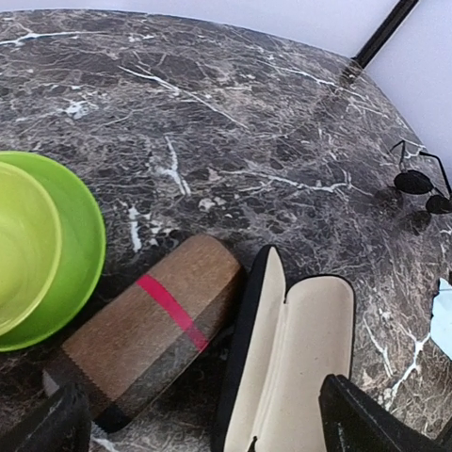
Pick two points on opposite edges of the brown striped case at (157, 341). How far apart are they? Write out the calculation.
Real size ≈ 5.9 cm
Edge pixels: (116, 298), (184, 370)
Size in pixels = √((184 - 116)² + (370 - 298)²) = 99 px
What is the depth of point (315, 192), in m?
0.349
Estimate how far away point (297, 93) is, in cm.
45.9
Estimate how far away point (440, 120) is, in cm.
60.1
